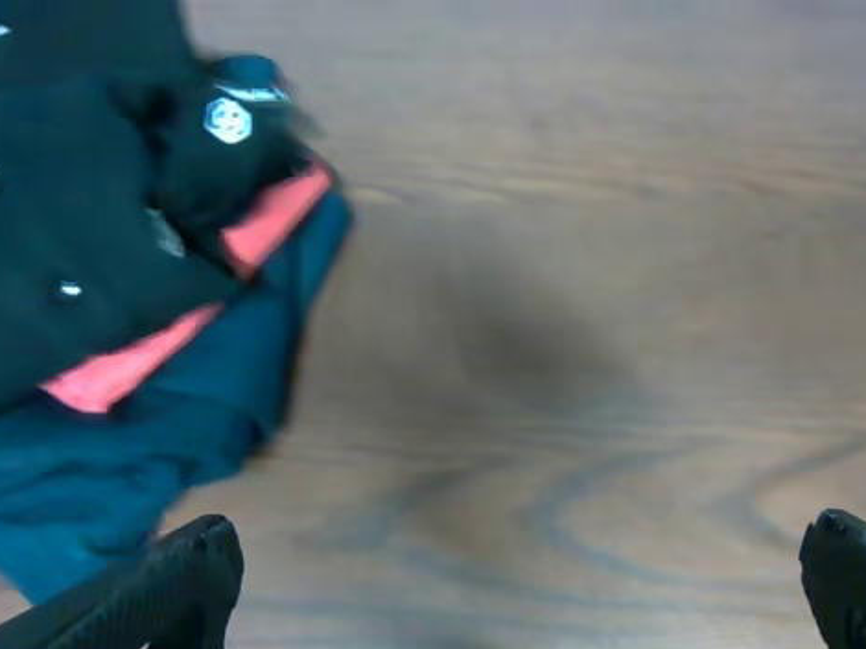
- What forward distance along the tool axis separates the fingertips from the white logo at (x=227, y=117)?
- 0.236 m
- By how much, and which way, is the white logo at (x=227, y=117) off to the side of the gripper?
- 0.145 m to the left
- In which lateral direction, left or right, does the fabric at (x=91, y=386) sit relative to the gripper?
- left
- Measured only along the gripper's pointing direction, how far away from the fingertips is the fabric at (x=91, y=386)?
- 0.157 m
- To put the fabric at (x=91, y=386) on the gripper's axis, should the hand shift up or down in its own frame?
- down
